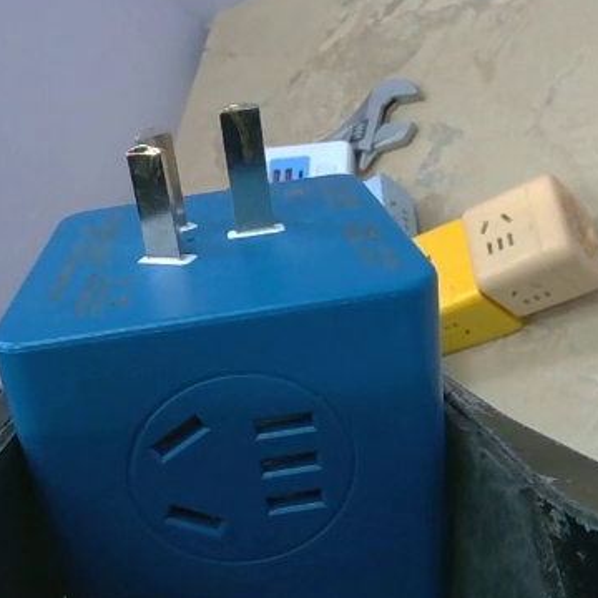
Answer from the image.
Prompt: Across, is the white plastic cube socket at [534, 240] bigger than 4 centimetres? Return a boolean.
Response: true

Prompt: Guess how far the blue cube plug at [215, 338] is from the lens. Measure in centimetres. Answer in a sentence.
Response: From where the picture was taken, the blue cube plug at [215, 338] is about 9 centimetres away.

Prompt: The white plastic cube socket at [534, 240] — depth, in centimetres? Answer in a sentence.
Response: The depth of the white plastic cube socket at [534, 240] is 39 centimetres.

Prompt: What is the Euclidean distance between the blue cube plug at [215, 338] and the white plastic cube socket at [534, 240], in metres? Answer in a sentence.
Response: As the crow flies, the blue cube plug at [215, 338] to the white plastic cube socket at [534, 240] is 0.34 metres.

